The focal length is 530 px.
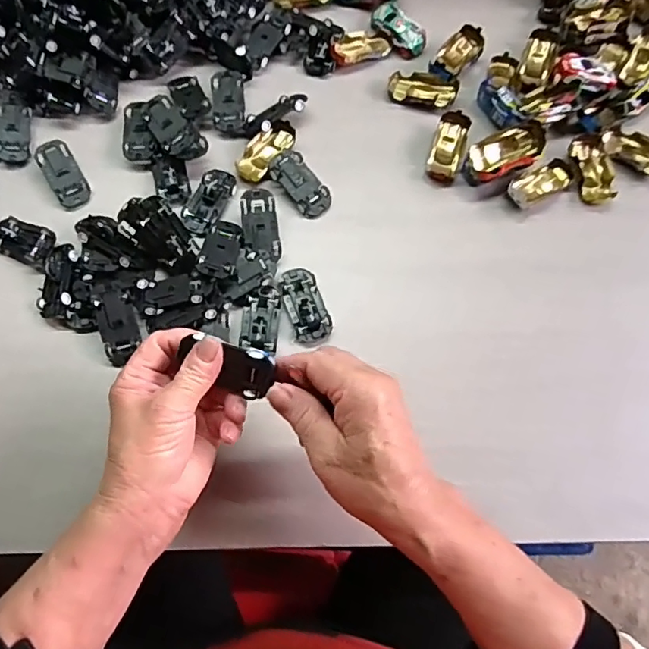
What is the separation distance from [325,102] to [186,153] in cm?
14.0

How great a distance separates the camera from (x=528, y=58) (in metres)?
0.553

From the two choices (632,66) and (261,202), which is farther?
(632,66)

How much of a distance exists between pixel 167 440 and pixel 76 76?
0.369m

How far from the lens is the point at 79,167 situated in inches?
18.07

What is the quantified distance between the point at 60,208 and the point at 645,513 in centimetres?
52.9

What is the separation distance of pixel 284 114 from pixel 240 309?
0.624 feet

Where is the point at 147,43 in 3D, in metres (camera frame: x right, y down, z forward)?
(-0.168, -0.262, 0.492)

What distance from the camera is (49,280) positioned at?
1.351ft

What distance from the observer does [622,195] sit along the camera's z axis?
0.502 metres

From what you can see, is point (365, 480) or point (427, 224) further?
point (427, 224)

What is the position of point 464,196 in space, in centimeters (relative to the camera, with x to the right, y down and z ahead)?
(12.2, -11.3, 49.5)

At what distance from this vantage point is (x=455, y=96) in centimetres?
51.7

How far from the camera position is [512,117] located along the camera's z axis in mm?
501

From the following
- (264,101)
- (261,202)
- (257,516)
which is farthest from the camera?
(264,101)

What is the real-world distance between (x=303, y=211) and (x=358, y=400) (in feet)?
0.774

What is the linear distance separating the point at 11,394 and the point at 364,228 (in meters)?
0.320

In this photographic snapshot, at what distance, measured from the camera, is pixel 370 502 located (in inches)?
10.97

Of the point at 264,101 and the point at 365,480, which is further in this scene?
the point at 264,101

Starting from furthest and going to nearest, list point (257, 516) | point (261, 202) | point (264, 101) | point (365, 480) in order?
point (264, 101)
point (261, 202)
point (257, 516)
point (365, 480)

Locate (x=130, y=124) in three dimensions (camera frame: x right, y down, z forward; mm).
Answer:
(-178, -182, 475)

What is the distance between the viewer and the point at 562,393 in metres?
0.455

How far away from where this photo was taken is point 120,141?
0.475m
